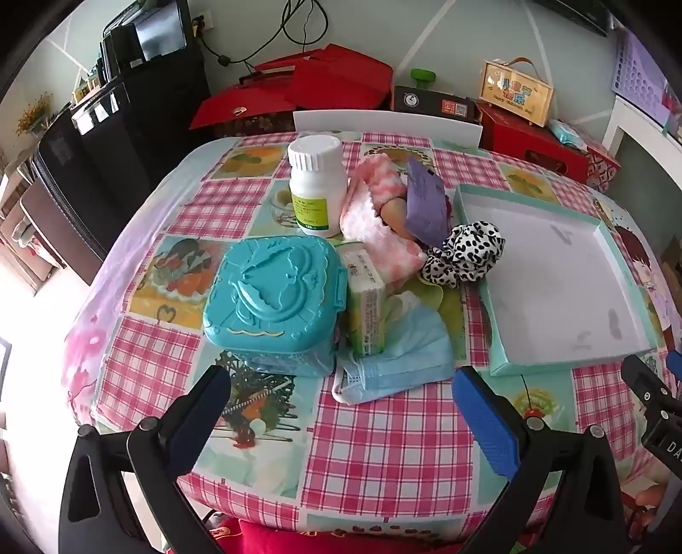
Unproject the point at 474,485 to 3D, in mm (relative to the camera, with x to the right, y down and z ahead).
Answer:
(100, 142, 136)

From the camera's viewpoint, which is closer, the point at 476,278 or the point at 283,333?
the point at 283,333

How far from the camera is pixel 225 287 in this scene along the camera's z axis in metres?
0.15

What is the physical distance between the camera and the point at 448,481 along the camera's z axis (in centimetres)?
14.1

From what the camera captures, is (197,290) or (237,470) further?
(197,290)

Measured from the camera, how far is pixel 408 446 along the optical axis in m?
0.16

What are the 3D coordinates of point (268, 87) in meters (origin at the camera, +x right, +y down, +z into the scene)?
(-0.183, -0.527, 0.496)

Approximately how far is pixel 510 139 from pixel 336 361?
24.15 inches

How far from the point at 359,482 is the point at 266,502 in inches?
2.78

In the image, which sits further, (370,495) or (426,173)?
(426,173)

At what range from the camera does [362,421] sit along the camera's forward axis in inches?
7.01

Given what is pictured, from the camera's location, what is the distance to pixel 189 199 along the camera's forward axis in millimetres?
339

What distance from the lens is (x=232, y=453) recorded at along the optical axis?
0.16 meters

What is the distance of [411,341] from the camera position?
0.19 metres

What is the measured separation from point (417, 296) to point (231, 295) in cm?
14.3

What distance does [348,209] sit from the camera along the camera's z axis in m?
0.25

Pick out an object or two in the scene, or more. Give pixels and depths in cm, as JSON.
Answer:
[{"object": "white pill bottle", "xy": [318, 183], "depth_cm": 22.5}, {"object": "black-and-white spotted scrunchie", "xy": [465, 251], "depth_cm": 18.3}, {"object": "shallow teal-rimmed tray", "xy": [503, 367], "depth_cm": 16.6}, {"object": "teal plastic lidded box", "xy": [268, 298], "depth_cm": 14.0}, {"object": "purple packet", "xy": [424, 204], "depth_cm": 24.3}, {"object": "blue face mask", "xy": [396, 362], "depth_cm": 18.2}]

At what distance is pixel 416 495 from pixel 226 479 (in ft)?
0.46
